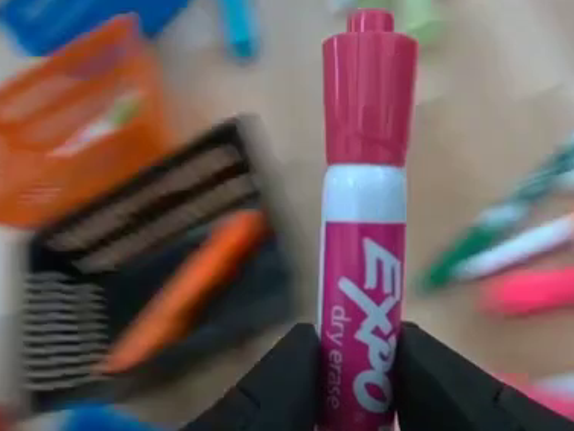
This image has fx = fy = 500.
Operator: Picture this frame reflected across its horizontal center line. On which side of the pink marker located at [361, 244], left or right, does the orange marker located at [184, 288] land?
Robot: left
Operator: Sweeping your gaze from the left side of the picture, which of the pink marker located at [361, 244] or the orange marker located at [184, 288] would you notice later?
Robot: the pink marker
